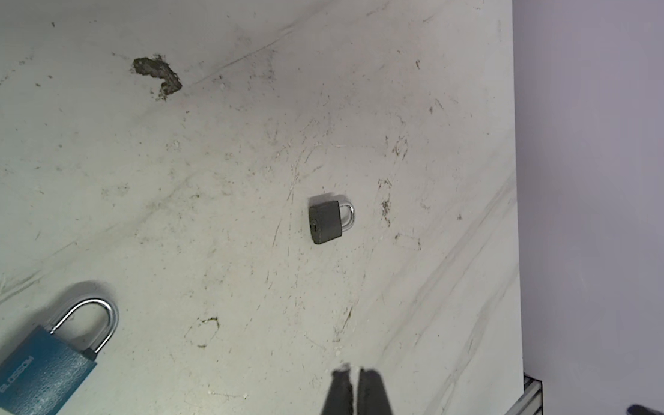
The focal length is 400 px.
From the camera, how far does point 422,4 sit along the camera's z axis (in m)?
0.47

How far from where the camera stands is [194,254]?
0.976 ft

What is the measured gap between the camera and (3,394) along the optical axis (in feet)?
0.73

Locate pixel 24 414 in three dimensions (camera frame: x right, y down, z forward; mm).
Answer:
(-155, 96, 228)

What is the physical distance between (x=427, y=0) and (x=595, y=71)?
345mm

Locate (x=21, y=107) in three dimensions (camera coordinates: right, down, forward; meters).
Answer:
(-0.167, -0.052, 0.228)

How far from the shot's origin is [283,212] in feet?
1.14

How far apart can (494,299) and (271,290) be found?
0.41 metres

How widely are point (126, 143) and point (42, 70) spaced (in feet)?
0.18

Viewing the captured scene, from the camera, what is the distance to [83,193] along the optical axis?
0.25 meters

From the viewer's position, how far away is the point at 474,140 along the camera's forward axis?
1.852 ft

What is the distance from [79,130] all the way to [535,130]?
0.69 metres

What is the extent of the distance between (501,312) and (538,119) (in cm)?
32.3

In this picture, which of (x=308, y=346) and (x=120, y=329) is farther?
(x=308, y=346)

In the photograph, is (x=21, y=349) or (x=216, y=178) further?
(x=216, y=178)

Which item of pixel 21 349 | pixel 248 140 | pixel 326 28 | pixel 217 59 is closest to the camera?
pixel 21 349

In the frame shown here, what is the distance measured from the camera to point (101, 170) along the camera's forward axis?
0.26 meters

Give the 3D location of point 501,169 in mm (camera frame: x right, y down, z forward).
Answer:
(272, -59, 628)

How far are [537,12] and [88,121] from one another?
71.7 cm

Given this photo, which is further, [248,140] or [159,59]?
[248,140]

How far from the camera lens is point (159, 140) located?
0.907 feet

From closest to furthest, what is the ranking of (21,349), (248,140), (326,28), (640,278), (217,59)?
(21,349) → (217,59) → (248,140) → (326,28) → (640,278)

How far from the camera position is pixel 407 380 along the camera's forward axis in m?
0.47
